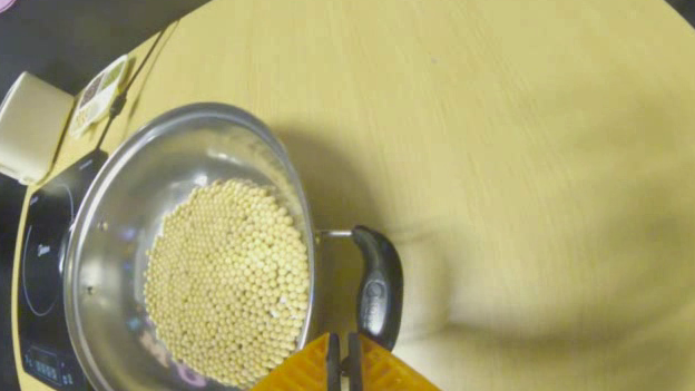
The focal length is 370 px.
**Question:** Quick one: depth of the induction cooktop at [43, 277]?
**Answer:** approx. 12.7 inches

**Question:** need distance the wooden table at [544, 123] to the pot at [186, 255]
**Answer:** approx. 11.9 inches

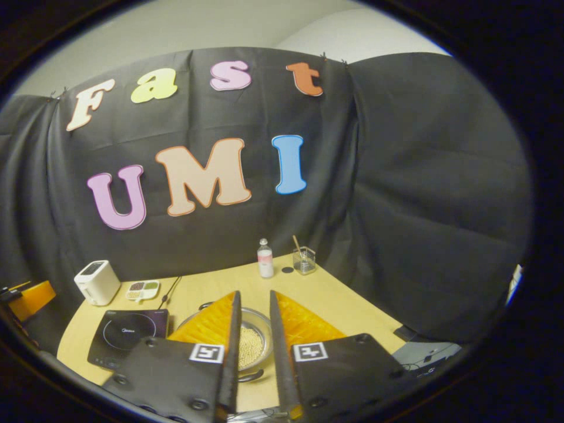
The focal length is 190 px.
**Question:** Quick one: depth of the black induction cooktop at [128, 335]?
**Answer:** approx. 11.1 inches

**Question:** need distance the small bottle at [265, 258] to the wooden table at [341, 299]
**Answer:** approx. 13.8 inches

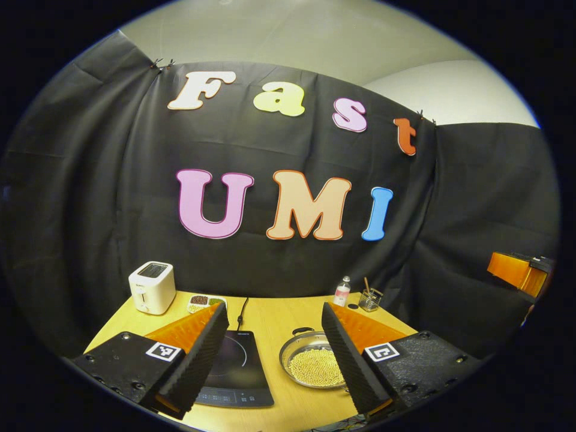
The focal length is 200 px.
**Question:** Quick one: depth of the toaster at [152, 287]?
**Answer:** approx. 17.5 inches

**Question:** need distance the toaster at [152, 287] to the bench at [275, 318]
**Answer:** approx. 17.8 inches

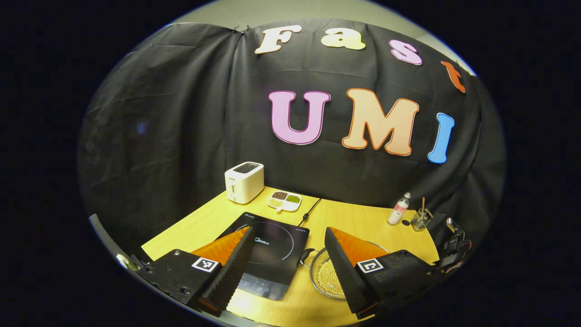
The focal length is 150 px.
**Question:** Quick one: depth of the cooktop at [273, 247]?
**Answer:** approx. 14.2 inches

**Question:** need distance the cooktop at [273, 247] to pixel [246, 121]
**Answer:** approx. 26.0 inches

